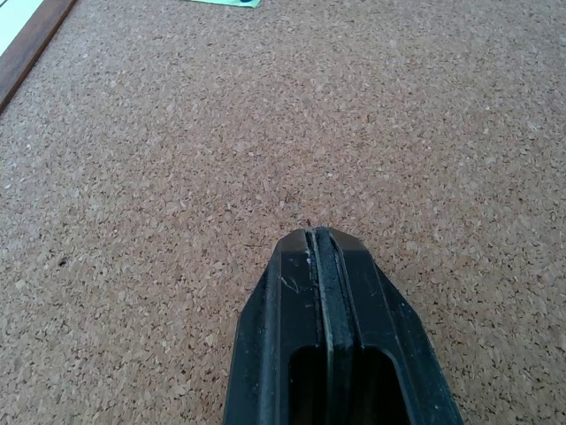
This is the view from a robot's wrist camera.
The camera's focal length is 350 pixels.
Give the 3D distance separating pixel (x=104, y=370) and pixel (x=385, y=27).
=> 17.7 cm
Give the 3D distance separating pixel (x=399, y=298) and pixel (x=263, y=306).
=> 2.8 cm
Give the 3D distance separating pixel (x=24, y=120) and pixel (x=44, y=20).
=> 7.6 cm
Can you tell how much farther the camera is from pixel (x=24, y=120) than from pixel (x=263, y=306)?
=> 7.8 cm
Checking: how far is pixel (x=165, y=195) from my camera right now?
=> 12.3 cm
